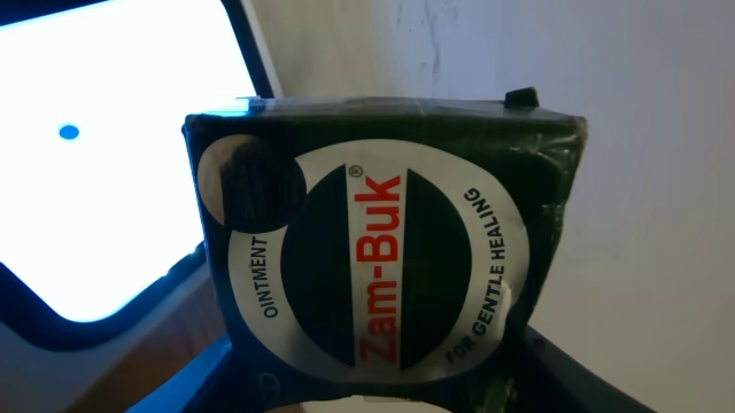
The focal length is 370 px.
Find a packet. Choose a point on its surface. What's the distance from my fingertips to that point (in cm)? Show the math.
Where the fingertips would meet: at (363, 341), depth ≈ 9.5 cm
Packet: at (381, 201), depth ≈ 6.1 cm
Ahead = object depth − fingertip depth = 6.1 − 9.5 = -3.4 cm
Right of the fingertips ≈ 0.3 cm
Down from the fingertips ≈ -3.5 cm
Distance = √(ahead² + right² + down²) = √((-3.4)² + 0.3² + (-3.5)²) = 4.9 cm
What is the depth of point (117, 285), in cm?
8.5
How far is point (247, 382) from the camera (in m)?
0.076
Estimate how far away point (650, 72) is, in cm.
13.0
